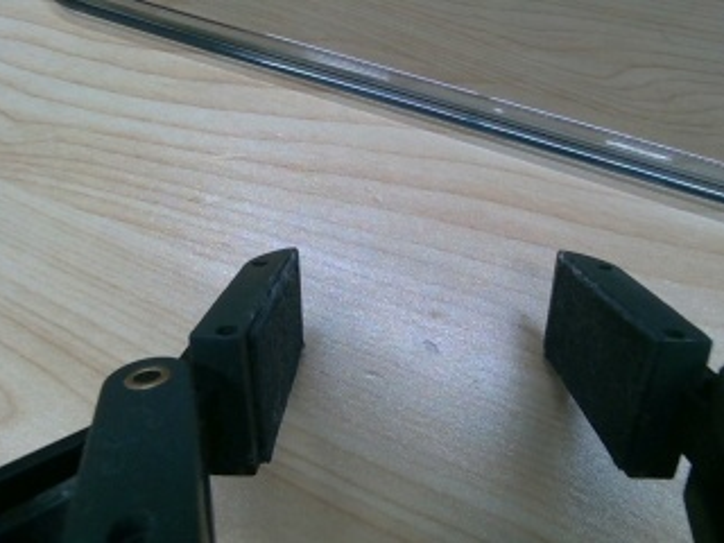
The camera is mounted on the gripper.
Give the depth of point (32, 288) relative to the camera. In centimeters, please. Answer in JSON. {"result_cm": 11.7}
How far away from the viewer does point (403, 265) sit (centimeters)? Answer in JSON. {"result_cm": 11.6}
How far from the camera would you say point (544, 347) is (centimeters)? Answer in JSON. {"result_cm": 10.5}
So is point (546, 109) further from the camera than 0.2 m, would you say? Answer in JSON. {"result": false}
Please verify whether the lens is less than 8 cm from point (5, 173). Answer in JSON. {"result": false}
